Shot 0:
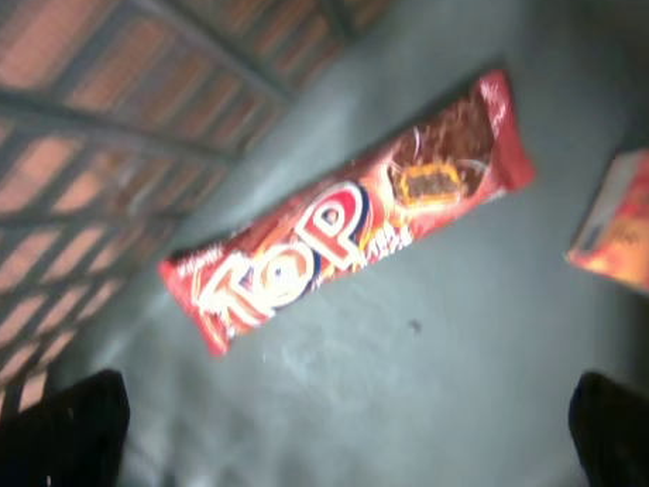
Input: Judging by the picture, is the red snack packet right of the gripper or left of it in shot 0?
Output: Right
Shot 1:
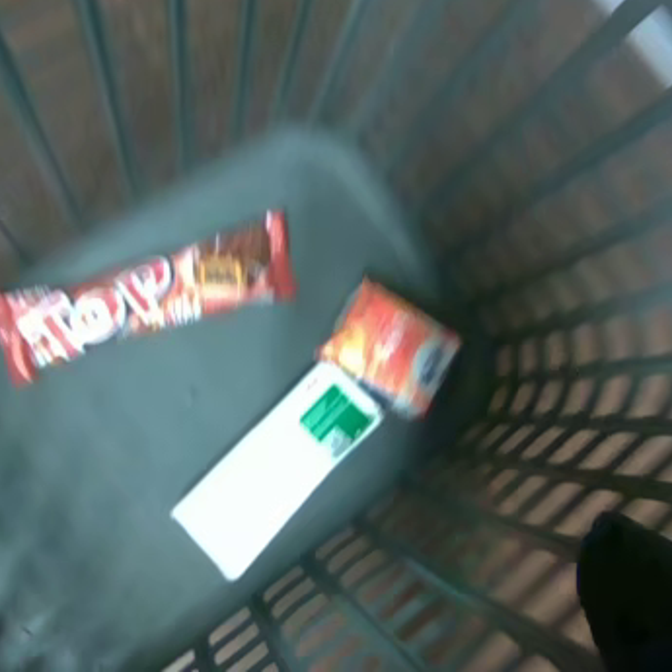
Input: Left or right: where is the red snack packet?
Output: Left
